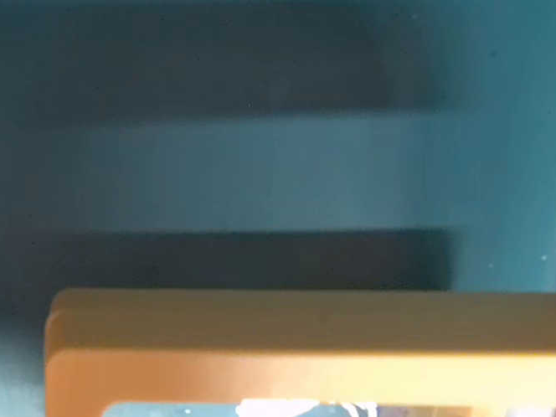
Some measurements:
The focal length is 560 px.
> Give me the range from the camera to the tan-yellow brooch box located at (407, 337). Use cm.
8.0 centimetres.
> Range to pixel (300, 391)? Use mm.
72 millimetres.
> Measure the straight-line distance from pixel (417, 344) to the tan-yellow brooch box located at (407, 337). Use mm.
2 millimetres.
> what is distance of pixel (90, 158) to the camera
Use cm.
11.4 centimetres.
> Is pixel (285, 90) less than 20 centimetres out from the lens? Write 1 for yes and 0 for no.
1
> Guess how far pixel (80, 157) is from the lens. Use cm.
11.4 centimetres.
